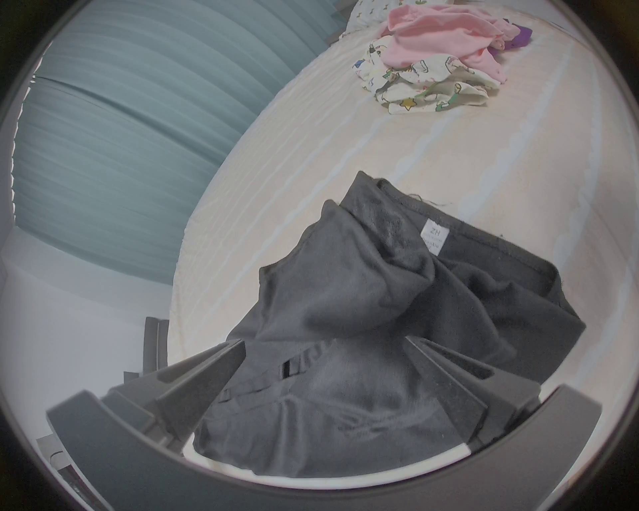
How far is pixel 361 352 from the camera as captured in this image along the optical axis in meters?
0.11

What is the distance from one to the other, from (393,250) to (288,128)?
0.42 metres

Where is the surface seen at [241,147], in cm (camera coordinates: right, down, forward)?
(-36.5, -50.7, 68.2)

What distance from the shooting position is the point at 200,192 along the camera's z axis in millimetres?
1260

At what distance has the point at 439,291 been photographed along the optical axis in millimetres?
92

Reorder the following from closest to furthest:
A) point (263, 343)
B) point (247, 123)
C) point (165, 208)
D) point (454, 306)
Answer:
1. point (454, 306)
2. point (263, 343)
3. point (247, 123)
4. point (165, 208)

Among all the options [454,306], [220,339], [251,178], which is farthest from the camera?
[251,178]

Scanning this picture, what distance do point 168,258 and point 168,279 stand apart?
0.44m

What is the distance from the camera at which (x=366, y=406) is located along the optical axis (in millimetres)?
93

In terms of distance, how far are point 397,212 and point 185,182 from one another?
1.64m

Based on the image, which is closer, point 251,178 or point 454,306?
point 454,306

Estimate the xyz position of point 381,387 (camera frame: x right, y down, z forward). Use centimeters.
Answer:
(4.1, 8.6, 9.2)

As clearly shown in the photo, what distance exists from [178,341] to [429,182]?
0.76m

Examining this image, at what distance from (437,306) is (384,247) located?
2.25 inches

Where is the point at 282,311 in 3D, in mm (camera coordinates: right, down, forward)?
(-37, 56, 168)

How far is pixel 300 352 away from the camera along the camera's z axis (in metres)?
0.15

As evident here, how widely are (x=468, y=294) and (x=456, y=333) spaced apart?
2.4 cm

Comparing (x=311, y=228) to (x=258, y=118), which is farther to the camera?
(x=258, y=118)

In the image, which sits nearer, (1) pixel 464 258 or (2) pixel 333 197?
(1) pixel 464 258

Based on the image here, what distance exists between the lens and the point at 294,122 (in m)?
0.36

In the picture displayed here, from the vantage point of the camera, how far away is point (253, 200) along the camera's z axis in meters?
0.34

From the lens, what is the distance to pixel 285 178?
0.28 m

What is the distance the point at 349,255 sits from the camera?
0.460 ft
